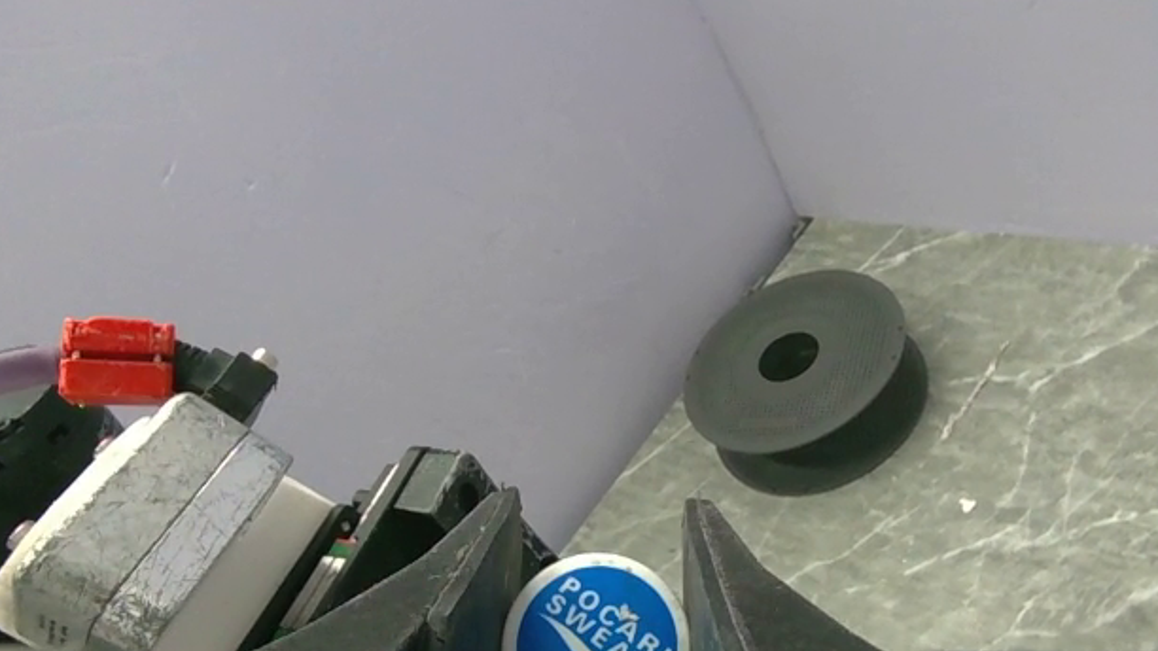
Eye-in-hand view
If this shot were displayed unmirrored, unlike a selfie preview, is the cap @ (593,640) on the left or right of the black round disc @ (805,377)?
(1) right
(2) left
(2)
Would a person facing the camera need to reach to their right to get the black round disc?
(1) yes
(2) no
(2)
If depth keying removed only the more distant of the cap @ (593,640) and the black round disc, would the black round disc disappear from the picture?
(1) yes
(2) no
(1)
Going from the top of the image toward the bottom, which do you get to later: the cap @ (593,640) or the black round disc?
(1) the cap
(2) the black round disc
(1)
